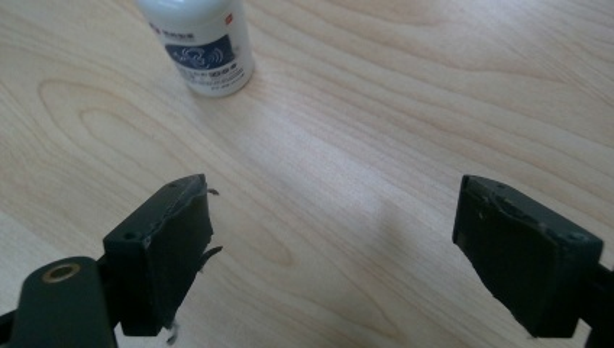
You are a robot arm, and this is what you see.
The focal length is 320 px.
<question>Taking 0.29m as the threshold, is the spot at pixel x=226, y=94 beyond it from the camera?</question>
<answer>no</answer>
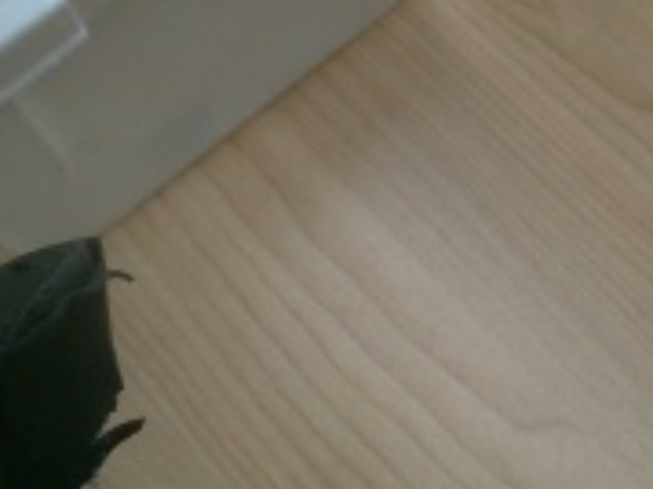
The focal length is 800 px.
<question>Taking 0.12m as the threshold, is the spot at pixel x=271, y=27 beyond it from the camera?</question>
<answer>yes</answer>
